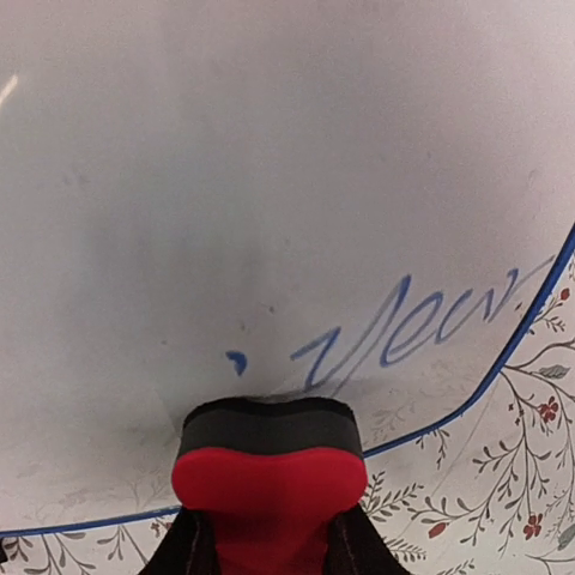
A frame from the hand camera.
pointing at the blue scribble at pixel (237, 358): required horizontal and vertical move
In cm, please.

0.6 to the left; 4.4 up

